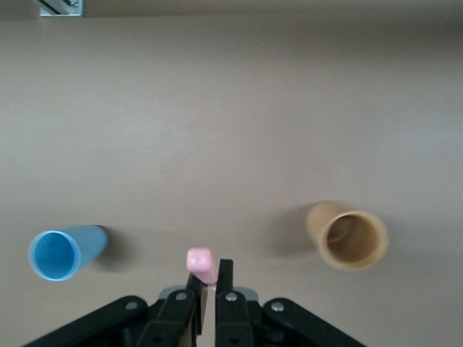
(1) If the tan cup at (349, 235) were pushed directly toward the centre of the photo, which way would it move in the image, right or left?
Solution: left
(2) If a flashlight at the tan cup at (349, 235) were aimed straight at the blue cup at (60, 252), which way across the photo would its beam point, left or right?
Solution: left
